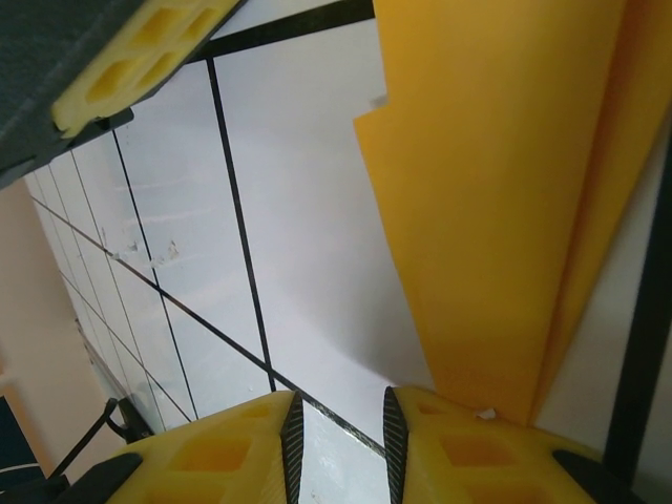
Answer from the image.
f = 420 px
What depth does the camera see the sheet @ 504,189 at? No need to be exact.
About 6 centimetres.
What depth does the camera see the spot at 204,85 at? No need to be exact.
About 11 centimetres.
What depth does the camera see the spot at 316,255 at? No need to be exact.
About 10 centimetres.
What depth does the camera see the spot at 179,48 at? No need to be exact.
About 8 centimetres.
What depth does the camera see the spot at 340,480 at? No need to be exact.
About 13 centimetres.
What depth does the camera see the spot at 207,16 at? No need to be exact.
About 8 centimetres.
